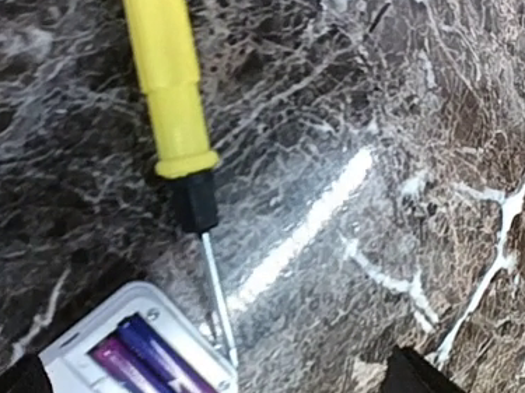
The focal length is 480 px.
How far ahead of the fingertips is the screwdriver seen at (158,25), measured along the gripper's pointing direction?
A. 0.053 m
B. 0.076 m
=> B.
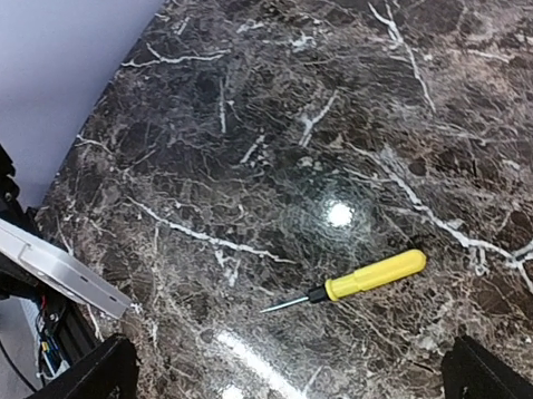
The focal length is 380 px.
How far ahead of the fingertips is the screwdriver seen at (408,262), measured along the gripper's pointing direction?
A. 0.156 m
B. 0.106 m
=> A.
